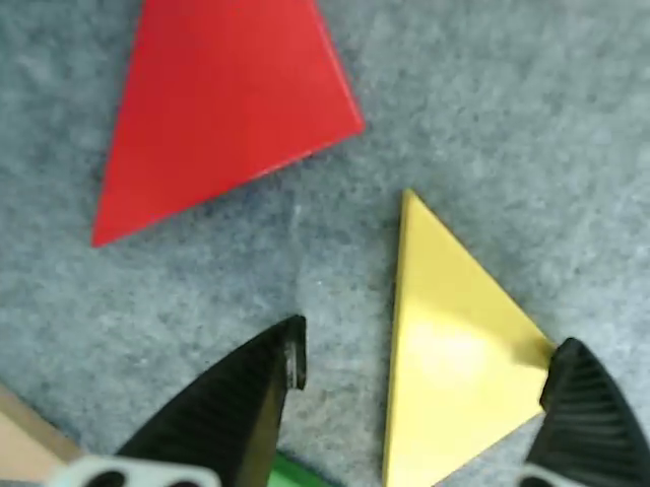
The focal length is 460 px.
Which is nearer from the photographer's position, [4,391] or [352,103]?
[352,103]

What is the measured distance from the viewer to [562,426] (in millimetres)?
85

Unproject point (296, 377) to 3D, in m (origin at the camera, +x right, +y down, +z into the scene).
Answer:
(-0.010, 0.033, 0.111)

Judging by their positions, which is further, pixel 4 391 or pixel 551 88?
pixel 4 391

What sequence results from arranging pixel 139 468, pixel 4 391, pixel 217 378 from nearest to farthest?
1. pixel 139 468
2. pixel 217 378
3. pixel 4 391

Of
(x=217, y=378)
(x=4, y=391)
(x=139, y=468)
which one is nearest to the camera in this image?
(x=139, y=468)

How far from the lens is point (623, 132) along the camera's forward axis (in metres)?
0.106

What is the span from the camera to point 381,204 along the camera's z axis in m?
0.112

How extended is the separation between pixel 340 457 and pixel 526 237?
8.5 cm

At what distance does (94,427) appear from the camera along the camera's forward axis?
0.446 ft

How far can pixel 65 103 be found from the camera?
10.4 centimetres

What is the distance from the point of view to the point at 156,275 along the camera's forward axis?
0.119 metres

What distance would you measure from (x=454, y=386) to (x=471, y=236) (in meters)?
0.041

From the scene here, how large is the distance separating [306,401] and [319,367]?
12 mm

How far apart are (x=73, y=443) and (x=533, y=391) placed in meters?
0.134

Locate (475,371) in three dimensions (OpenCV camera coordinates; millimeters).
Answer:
(37, 34, 122)

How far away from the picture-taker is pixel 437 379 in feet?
0.403

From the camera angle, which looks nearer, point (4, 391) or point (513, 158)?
point (513, 158)

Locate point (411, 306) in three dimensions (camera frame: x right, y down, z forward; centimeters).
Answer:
(1.9, 1.6, 11.5)

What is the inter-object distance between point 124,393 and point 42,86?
0.273ft

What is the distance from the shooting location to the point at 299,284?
12.0 cm

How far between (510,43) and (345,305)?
2.88 inches

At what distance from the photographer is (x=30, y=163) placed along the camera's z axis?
109mm
